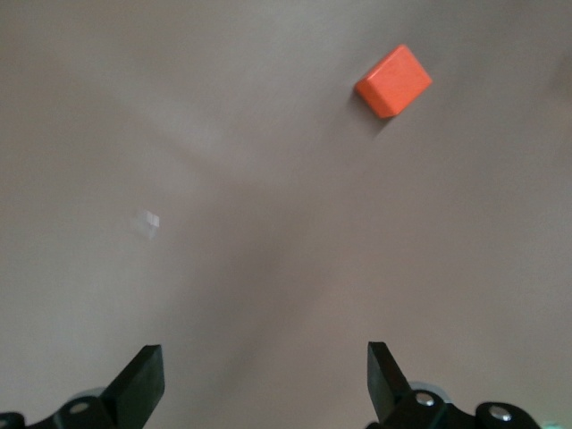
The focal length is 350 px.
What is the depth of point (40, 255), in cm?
39.4
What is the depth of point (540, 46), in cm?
39.4
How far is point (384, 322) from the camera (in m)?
0.454
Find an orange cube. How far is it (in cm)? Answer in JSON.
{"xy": [398, 78], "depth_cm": 34.0}
